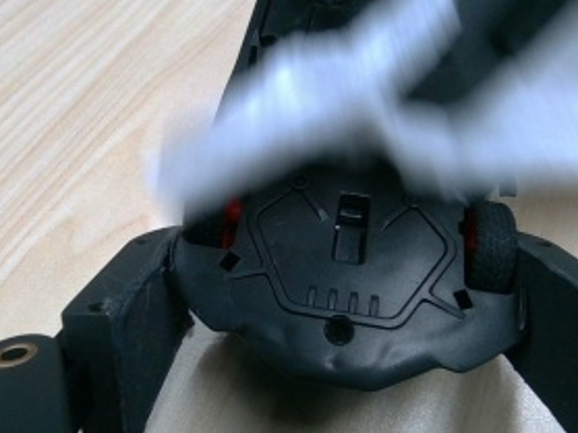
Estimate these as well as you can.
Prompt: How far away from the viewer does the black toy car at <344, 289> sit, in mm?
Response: 74 mm.

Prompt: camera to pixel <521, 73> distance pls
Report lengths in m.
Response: 0.081 m.

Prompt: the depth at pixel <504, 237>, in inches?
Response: 3.0 in.

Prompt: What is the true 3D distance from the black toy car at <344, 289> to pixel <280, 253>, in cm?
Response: 1.3 cm.

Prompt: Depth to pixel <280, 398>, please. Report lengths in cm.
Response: 10.3 cm.

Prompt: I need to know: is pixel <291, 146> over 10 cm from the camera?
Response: No.

